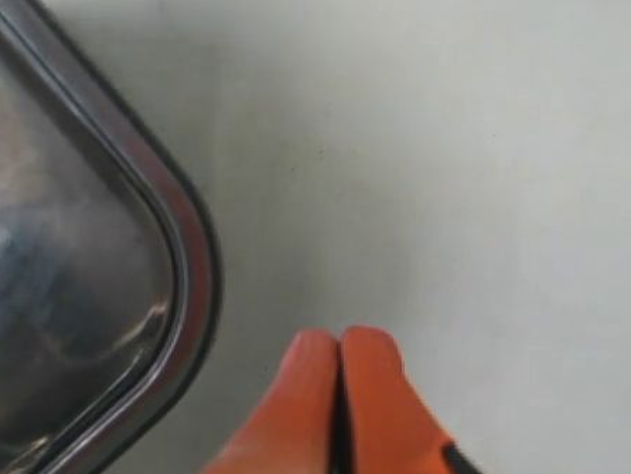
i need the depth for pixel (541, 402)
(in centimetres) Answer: around 23.6 cm
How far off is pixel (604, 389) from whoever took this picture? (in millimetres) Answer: around 233 mm
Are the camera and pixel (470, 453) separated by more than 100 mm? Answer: yes
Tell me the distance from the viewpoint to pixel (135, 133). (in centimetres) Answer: around 16.8 cm
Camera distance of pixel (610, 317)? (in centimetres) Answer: around 23.1 cm
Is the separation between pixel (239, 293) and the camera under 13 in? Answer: yes
